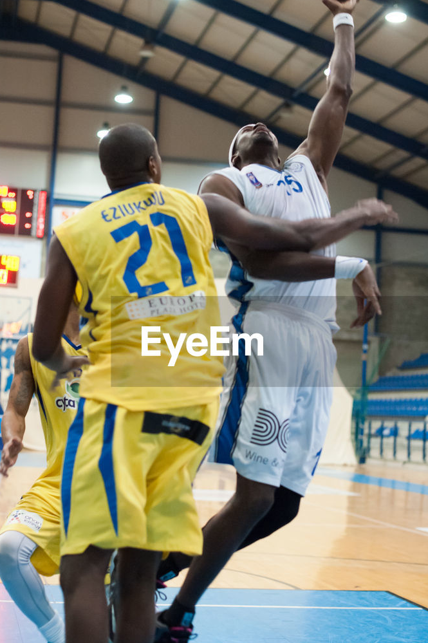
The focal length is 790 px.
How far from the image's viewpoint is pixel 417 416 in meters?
16.6

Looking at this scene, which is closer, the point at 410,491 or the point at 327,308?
the point at 327,308

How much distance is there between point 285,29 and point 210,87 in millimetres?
4685

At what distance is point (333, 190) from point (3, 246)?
853cm

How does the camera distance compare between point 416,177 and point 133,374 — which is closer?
point 133,374

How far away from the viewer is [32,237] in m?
18.6

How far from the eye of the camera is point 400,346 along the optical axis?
21332 mm

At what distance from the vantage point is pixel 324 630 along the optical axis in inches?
133

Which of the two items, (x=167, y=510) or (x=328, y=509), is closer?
(x=167, y=510)

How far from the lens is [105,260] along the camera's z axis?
6.05 ft

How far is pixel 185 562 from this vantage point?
2.72m

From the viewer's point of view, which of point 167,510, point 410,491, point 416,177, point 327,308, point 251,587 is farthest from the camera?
point 416,177

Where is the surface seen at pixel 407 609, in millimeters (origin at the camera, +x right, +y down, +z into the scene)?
(949, 1412, 3885)

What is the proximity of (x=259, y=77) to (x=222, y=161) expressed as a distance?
2636mm

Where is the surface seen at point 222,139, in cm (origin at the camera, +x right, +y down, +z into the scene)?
(21, -471, 2068)

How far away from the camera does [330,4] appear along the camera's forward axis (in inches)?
119

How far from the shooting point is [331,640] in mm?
3219

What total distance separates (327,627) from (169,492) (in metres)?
1.98

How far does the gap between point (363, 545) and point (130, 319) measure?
466 cm

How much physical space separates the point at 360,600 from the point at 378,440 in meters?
14.4

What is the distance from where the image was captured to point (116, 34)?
1909 cm

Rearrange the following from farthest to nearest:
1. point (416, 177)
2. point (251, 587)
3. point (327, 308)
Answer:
point (416, 177), point (251, 587), point (327, 308)

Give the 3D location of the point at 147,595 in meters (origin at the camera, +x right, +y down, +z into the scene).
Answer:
(-0.15, 0.63, 1.80)
